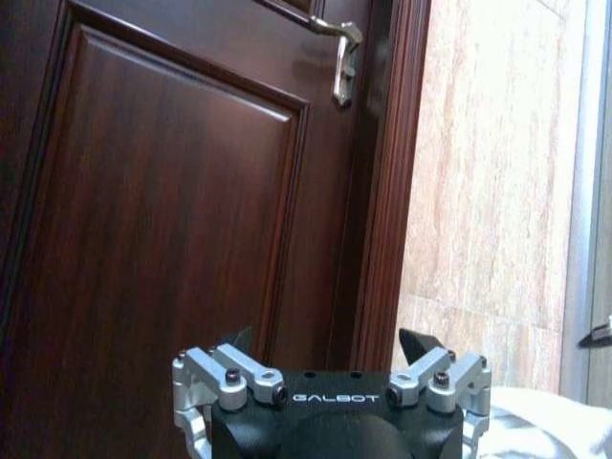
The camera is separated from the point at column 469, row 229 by 670 millimeters.
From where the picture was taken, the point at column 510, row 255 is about 704 millimeters away.
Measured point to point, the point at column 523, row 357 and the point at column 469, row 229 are 259 millimeters apart.
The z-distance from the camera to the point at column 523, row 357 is 699 millimeters.
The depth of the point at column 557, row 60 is 795 millimeters.
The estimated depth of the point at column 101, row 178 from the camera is 547 millimeters.
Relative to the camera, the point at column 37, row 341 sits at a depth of 510 millimeters.
